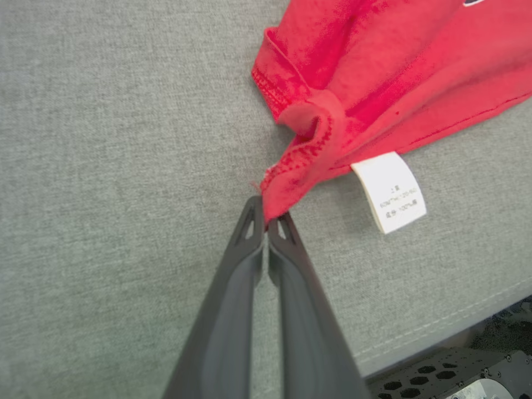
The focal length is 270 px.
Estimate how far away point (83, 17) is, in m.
0.128
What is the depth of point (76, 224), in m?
0.104
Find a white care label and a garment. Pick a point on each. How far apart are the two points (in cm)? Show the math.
White care label: at (389, 183), depth ≈ 11.2 cm
Garment: at (382, 72), depth ≈ 12.5 cm
Difference across the image ≈ 5.2 cm
Depth difference = 12.5 − 11.2 = 1.3 cm
Distance = √(difference across the image² + depth difference²) = √(5.2² + 1.3²) = 5.4 cm
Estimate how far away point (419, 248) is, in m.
0.138
